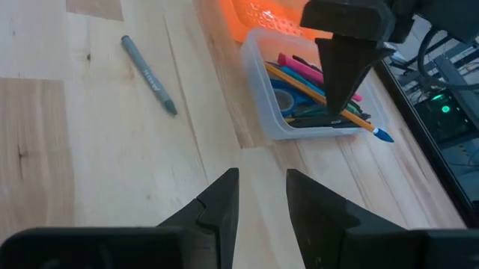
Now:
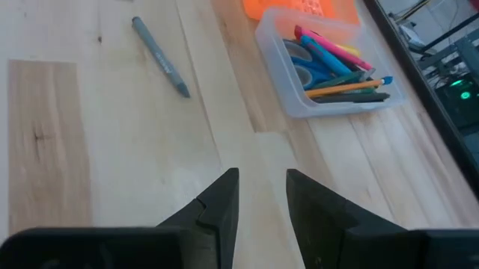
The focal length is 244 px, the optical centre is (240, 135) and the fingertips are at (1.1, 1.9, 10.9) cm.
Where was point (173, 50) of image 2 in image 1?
[161, 67]
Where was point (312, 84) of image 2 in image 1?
[294, 107]
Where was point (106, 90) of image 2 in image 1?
[94, 106]
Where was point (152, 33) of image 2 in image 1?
[141, 51]
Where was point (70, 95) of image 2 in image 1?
[57, 112]
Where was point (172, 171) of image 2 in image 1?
[157, 185]
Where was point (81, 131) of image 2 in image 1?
[67, 148]
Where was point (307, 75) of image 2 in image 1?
[289, 99]
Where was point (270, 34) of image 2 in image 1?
[253, 56]
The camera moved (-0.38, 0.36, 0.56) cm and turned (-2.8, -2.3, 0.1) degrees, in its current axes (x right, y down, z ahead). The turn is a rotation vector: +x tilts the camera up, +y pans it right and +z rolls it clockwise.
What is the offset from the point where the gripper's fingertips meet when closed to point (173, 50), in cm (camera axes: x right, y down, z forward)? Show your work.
Same point in image 1: (161, 67)
Lens distortion: small
Without the rotation = (161, 67) rotated by (2.8, 2.3, -0.1) degrees = (170, 55)
Shift in y = 55 − 50 = 5 px, too small to triangulate
Depth by eye ≈ 23.0 cm
Right of the camera = (x − centre x) × depth / focal length = (173 − 240) × 23.0 / 244 = -6.3 cm
Down from the camera = (y − centre y) × depth / focal length = (50 − 135) × 23.0 / 244 = -8.0 cm
From the fingertips = (right, down, depth) − fingertips = (-6.3, -8.0, 23.0) − (1.1, 1.9, 10.9) = (-7.4, -9.9, 12.1) cm
Between the fingers? no
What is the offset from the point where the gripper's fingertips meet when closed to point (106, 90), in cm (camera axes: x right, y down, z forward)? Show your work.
Same point in image 1: (94, 106)
Lens distortion: small
Without the rotation = (94, 106) rotated by (2.8, 2.3, -0.1) degrees = (106, 95)
Shift in y = 95 − 90 = 5 px, too small to triangulate
Depth by eye ≈ 18.5 cm
Right of the camera ≈ -10.3 cm
Down from the camera ≈ -3.5 cm
From the fingertips = (right, down, depth) − fingertips = (-10.3, -3.5, 18.5) − (1.1, 1.9, 10.9) = (-11.4, -5.4, 7.6) cm
Between the fingers? no
